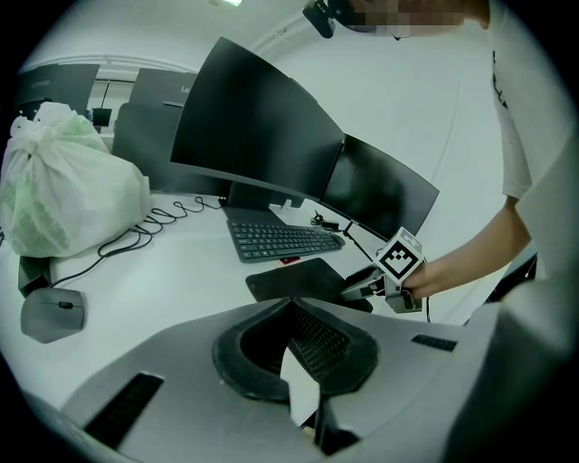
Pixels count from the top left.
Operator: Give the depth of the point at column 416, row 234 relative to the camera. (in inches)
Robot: 21.1in
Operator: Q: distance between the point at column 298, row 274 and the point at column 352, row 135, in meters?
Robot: 0.991m
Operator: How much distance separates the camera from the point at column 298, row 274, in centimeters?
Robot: 30.5cm
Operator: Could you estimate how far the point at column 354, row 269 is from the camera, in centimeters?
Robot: 44.3cm
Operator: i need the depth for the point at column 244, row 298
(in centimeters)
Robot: 20.4cm
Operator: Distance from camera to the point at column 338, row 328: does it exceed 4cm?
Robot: yes
